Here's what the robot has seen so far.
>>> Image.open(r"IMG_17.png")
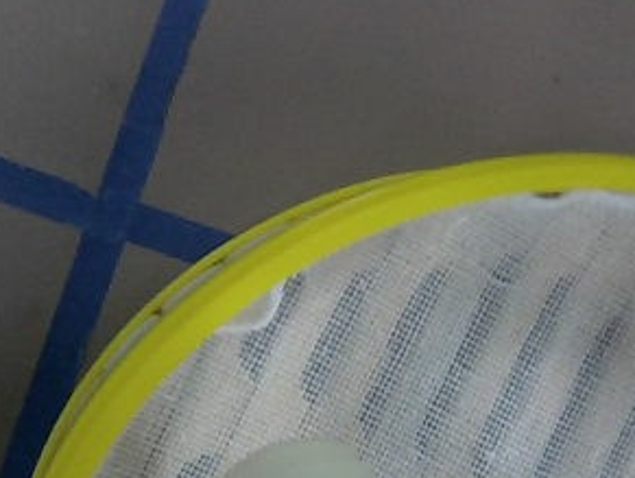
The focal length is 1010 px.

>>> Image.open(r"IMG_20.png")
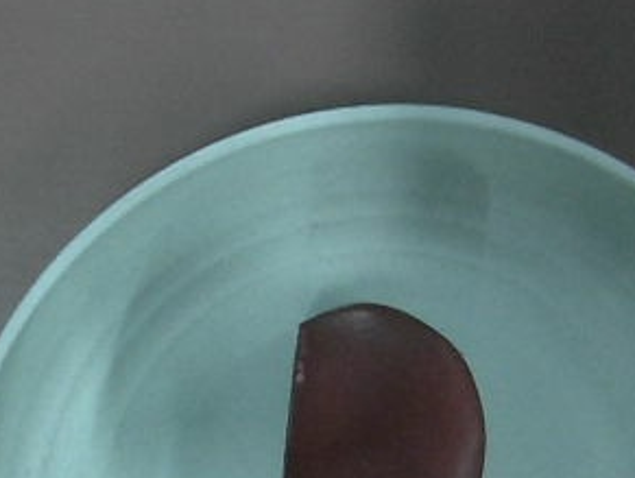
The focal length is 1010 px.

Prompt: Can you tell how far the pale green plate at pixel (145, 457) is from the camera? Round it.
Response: 0.24 m

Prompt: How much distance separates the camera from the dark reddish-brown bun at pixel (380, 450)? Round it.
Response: 0.21 m

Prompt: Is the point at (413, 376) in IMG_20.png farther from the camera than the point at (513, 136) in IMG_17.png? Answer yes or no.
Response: no

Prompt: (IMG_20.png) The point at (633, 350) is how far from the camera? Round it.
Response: 0.24 m

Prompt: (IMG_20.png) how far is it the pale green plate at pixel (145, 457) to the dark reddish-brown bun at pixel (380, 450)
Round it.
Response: 0.06 m

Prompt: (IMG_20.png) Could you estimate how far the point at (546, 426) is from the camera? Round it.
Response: 0.25 m

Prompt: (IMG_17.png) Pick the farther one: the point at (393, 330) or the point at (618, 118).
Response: the point at (618, 118)

